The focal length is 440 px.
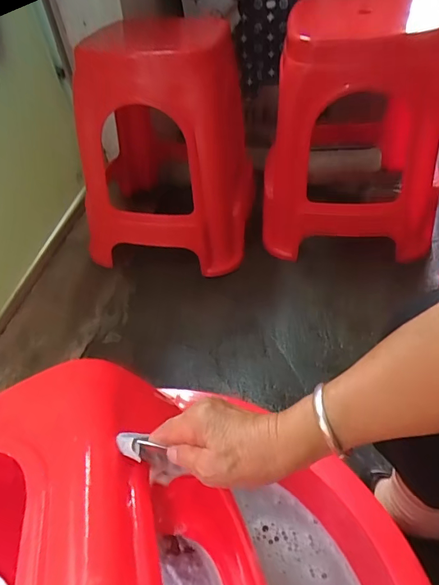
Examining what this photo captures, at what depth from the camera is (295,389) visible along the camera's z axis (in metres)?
0.848

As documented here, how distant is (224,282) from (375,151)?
611mm

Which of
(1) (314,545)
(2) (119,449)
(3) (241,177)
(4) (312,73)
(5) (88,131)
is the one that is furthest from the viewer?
(3) (241,177)

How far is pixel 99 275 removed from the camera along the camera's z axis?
1.065 m

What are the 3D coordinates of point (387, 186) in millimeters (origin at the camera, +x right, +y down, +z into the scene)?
(473, -298, 1239)

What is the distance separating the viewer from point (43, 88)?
1.050 meters

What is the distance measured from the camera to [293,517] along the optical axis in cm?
61.9

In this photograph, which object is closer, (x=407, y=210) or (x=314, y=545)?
(x=314, y=545)

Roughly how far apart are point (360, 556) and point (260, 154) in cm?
102.7

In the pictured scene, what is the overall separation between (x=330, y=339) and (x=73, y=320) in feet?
1.875

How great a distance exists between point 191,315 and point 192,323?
25 mm

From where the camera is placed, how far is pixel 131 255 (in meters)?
1.026

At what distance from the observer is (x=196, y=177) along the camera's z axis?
2.955ft

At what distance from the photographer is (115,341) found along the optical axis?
36.88 inches

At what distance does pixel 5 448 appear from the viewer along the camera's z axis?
40.7 centimetres

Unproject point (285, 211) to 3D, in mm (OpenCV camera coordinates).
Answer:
(151, -186, 1010)

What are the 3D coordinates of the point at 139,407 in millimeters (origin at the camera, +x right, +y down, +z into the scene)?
(-89, 128, 488)

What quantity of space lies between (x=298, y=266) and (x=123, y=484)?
2.469 feet

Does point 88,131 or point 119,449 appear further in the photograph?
point 88,131

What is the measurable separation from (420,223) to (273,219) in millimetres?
321

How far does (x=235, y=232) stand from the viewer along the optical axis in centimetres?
102.5

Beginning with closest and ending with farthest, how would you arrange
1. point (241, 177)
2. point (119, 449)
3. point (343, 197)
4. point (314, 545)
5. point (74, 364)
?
point (119, 449) < point (74, 364) < point (314, 545) < point (241, 177) < point (343, 197)
